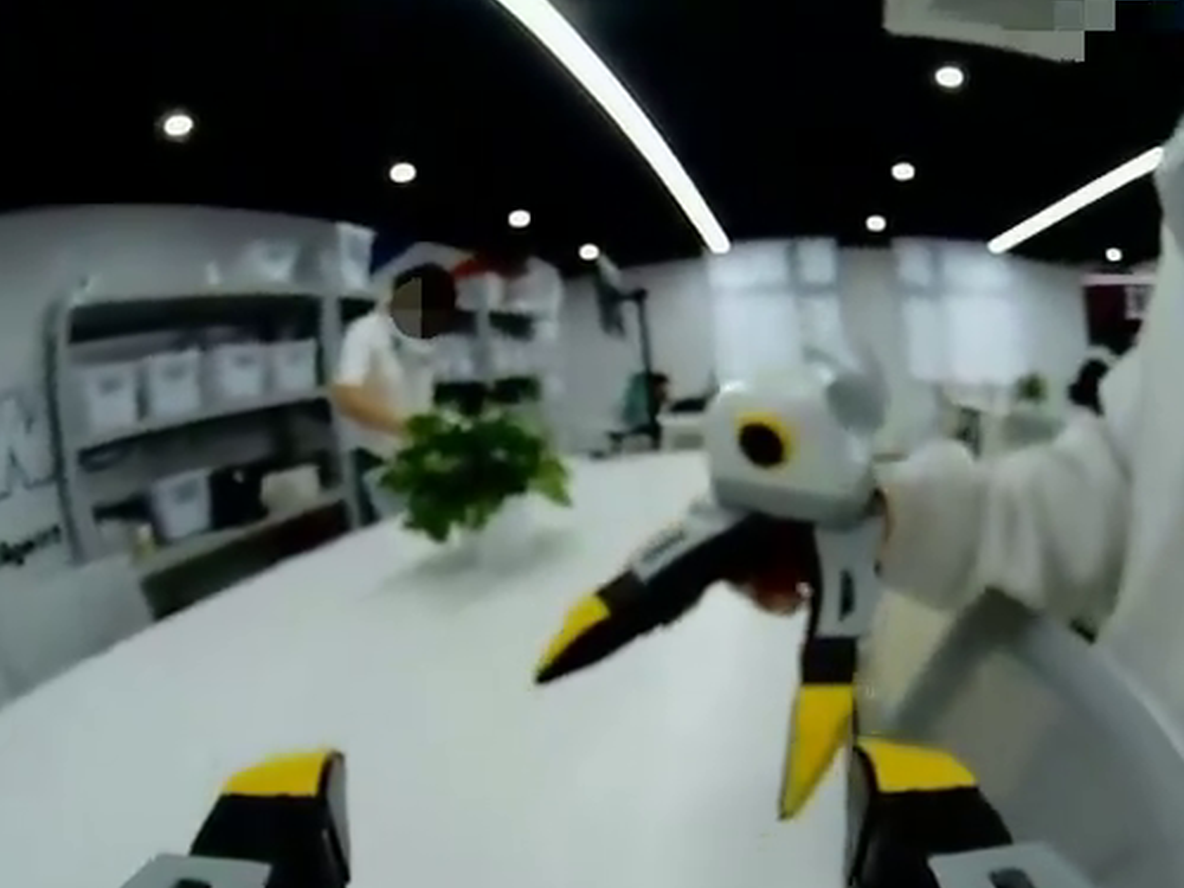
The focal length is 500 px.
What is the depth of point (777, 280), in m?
4.458
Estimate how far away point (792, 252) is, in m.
4.307
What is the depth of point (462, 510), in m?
0.877
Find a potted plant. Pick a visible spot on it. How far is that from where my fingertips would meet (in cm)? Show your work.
Where the fingertips would meet: pixel (600, 755), depth ≈ 11.6 cm
Potted plant: pixel (465, 472), depth ≈ 84.5 cm
Forward = object depth - fingertip depth = 84.5 - 11.6 = 72.9 cm
Right of the fingertips ≈ -21.1 cm
Down from the fingertips ≈ -14.0 cm
Distance = √(forward² + right² + down²) = √(72.9² + (-21.1)² + (-14.0)²) = 77.2 cm
